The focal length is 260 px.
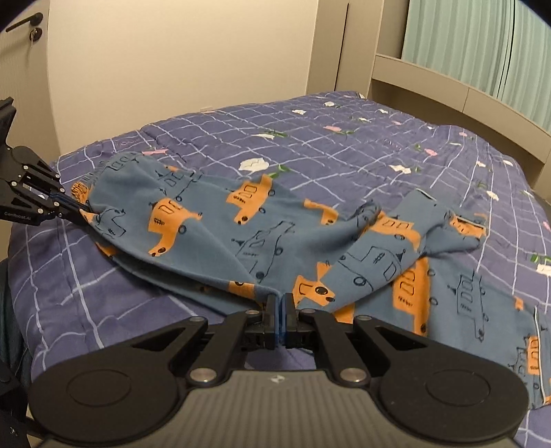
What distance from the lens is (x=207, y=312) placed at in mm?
162

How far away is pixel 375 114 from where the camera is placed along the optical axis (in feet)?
2.82

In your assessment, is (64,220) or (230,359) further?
(64,220)

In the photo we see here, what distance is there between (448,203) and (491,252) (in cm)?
11.4

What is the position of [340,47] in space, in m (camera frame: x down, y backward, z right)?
(-1.457, -1.487, 0.459)

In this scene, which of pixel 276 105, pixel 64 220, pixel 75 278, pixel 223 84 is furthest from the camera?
pixel 223 84

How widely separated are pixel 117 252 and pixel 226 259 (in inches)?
4.88

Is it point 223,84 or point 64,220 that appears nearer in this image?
point 64,220

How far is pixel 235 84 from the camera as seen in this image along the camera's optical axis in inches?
55.68

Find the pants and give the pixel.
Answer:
(276, 234)

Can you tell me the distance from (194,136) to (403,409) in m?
0.54

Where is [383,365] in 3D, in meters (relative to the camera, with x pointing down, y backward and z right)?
(0.035, -0.062, 0.030)

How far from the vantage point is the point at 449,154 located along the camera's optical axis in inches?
23.75

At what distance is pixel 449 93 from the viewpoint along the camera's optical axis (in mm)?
1168

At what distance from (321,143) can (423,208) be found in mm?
296

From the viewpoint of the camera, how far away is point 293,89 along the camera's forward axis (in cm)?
178.4

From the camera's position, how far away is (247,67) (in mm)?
1391

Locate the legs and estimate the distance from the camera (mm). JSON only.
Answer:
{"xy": [448, 248], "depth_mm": 254}

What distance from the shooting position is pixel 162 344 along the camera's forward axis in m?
0.07
